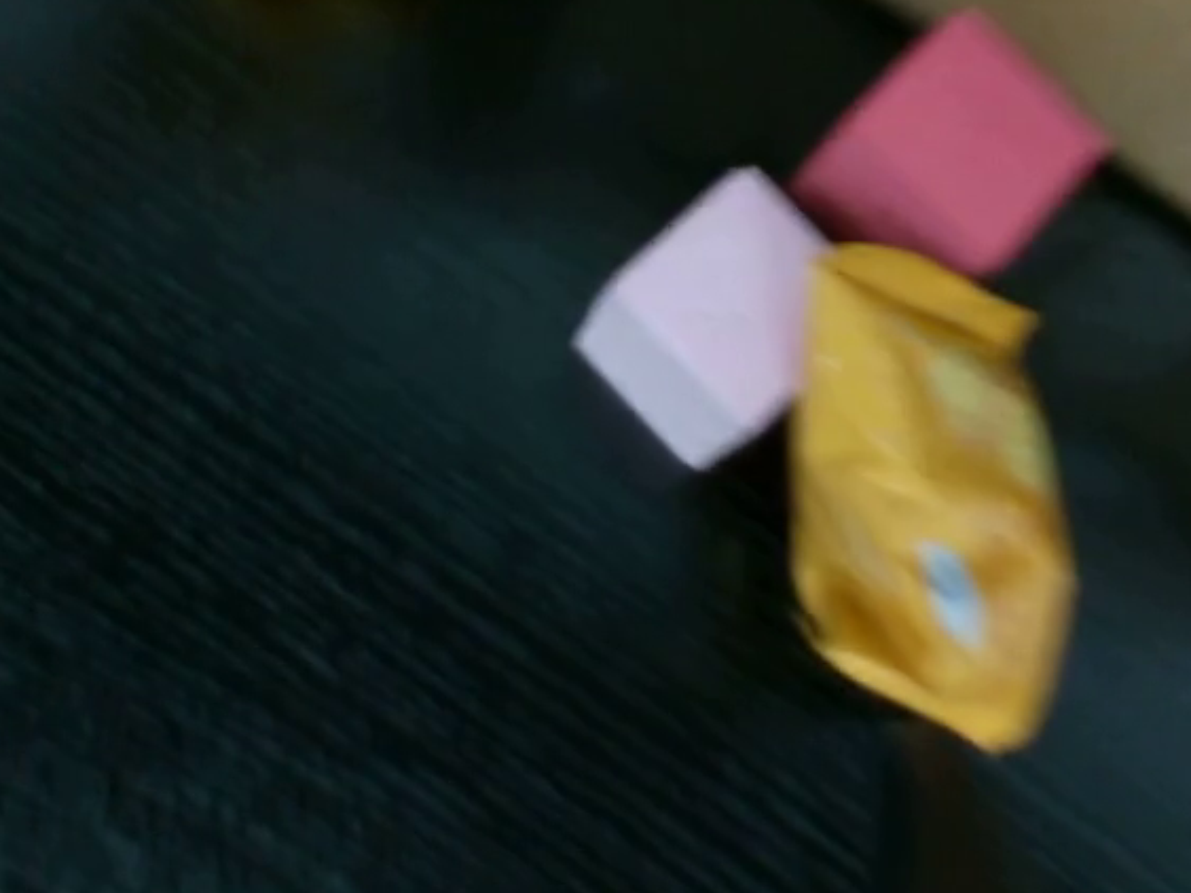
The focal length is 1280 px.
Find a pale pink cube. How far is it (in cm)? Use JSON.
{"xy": [705, 318], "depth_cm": 22.9}
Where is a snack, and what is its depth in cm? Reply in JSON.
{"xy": [929, 496], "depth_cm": 21.9}
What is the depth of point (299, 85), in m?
0.260
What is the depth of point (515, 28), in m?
0.275
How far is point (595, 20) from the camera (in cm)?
27.9
